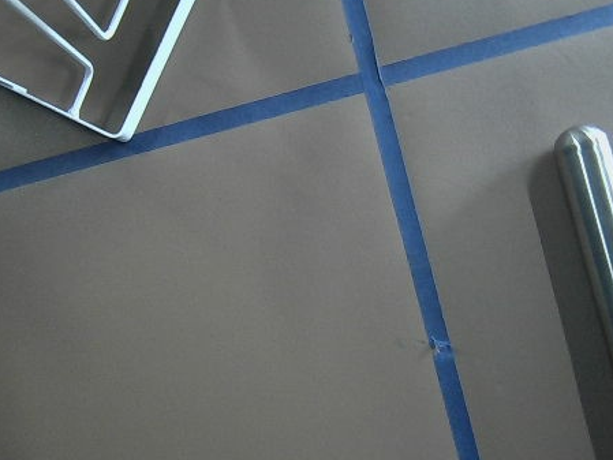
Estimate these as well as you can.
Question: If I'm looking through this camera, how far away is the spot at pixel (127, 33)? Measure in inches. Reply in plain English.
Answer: 12 in from the camera.

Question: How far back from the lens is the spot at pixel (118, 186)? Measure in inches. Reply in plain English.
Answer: I'd say 12 in.

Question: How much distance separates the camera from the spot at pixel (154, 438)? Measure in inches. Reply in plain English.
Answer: 12 in, roughly.

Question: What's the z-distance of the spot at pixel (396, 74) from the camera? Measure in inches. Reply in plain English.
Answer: Estimated at 12 in.

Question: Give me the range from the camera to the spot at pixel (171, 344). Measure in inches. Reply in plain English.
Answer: The camera is 12 in from the spot at pixel (171, 344).

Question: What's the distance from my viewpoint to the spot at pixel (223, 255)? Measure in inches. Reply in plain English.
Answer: About 12 in from the camera.

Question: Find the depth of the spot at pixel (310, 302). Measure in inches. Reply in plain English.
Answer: Roughly 12 in.

